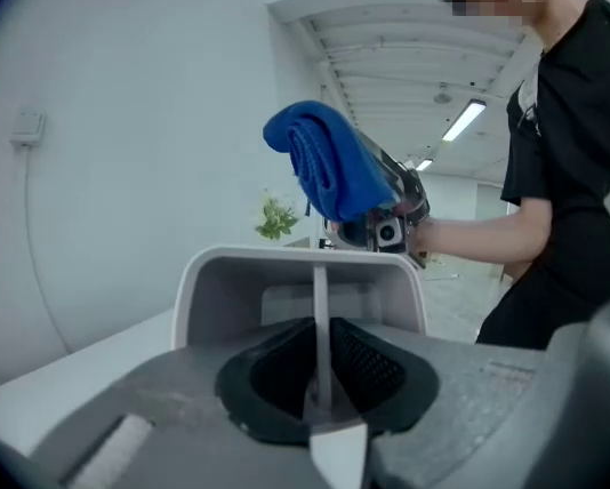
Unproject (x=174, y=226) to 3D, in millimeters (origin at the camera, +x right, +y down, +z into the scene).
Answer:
(-464, -56, 538)

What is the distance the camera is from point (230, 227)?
78.0 cm

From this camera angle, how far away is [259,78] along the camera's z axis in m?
0.695

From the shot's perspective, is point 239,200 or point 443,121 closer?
point 239,200

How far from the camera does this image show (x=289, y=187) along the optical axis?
1208mm

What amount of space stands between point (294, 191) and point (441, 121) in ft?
8.305

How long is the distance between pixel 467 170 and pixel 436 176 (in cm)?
78.8

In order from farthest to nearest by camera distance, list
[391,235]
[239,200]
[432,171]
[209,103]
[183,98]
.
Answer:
[432,171] > [239,200] > [209,103] > [183,98] > [391,235]

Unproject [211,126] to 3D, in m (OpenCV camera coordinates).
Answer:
(-0.387, -0.470, 0.569)

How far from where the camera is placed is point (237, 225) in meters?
0.817

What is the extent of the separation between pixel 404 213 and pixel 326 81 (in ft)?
6.553

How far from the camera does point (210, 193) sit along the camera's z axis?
652 millimetres

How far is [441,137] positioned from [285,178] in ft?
9.724

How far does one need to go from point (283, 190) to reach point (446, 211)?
14.598 ft

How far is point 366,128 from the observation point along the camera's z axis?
2537 millimetres

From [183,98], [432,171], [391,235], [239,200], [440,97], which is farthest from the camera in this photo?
[432,171]

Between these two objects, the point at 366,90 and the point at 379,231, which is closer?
the point at 379,231

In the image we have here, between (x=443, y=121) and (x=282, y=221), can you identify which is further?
(x=443, y=121)

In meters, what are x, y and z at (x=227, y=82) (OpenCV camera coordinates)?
(-0.358, -0.704, 0.553)

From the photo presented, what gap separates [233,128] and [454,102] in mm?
2526

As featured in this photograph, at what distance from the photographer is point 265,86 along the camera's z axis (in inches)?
29.56

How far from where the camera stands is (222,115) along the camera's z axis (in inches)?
23.39

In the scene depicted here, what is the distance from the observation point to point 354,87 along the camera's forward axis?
155.2 cm
